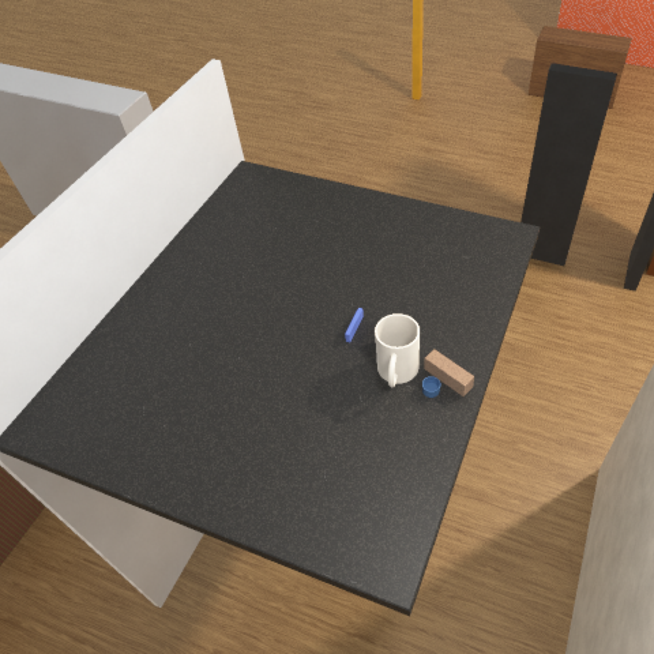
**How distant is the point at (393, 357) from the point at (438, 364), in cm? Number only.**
9.9

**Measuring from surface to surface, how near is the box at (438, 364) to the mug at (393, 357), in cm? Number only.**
1.0

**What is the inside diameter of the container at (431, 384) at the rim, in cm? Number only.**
2.9

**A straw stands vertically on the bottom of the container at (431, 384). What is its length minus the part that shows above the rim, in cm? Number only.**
1.7

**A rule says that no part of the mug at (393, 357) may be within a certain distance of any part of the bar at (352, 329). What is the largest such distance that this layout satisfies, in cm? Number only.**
6.8

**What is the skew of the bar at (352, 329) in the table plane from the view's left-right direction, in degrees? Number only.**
67

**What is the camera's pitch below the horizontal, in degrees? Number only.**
50

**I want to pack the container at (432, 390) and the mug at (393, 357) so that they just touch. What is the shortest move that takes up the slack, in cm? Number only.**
2.4

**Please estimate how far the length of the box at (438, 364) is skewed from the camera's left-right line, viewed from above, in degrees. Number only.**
46

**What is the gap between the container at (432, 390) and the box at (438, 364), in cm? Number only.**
1.1

